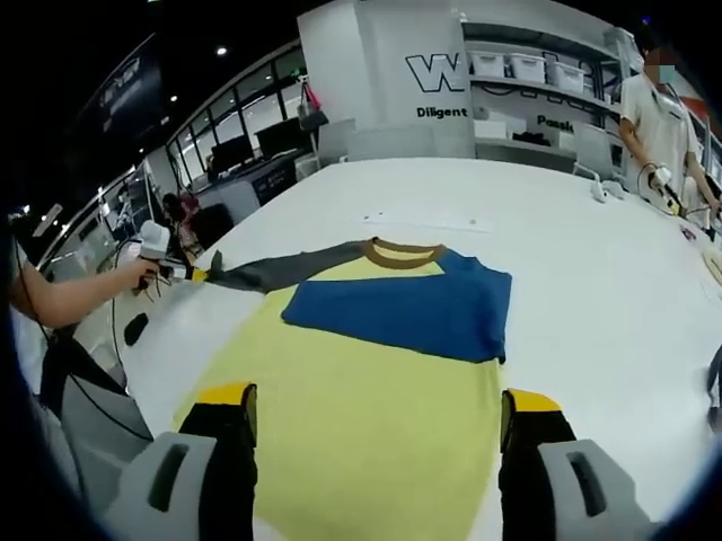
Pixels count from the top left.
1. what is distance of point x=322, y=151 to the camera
214 cm
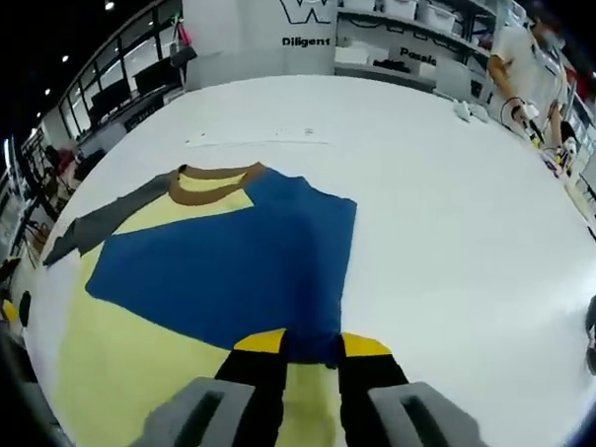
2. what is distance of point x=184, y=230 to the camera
19 cm
